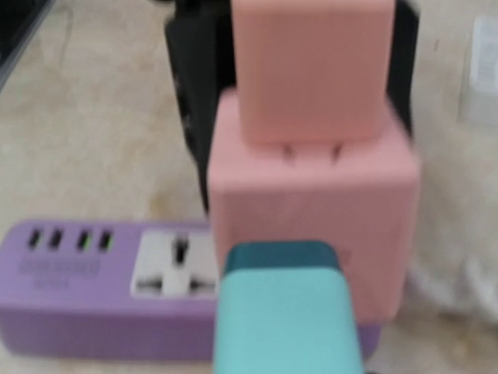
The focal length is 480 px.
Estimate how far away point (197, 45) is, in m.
0.178
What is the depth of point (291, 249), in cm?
10.1
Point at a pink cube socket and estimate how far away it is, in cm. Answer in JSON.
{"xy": [347, 196], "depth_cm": 12.6}
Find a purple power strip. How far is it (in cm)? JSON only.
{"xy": [58, 299], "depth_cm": 16.2}
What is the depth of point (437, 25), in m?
0.496
